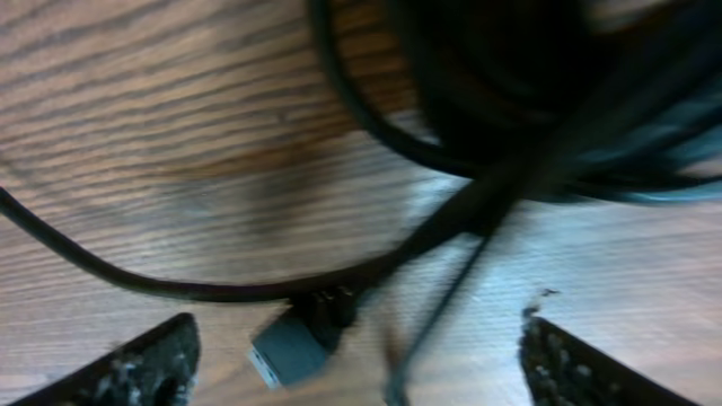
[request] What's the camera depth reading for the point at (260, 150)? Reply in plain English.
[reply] The distance from the camera to the point at (260, 150) is 3.9 inches.
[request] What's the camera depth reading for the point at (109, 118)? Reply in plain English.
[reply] The distance from the camera to the point at (109, 118) is 3.9 inches.
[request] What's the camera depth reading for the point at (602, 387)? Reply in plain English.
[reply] The distance from the camera to the point at (602, 387) is 2.6 inches.
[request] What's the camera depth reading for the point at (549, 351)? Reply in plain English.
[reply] The distance from the camera to the point at (549, 351) is 3.3 inches.
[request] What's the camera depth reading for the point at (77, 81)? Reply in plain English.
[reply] The distance from the camera to the point at (77, 81) is 3.7 inches.
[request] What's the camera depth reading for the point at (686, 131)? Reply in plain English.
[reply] The distance from the camera to the point at (686, 131) is 2.9 inches.
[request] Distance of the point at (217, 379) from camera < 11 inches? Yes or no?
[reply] Yes
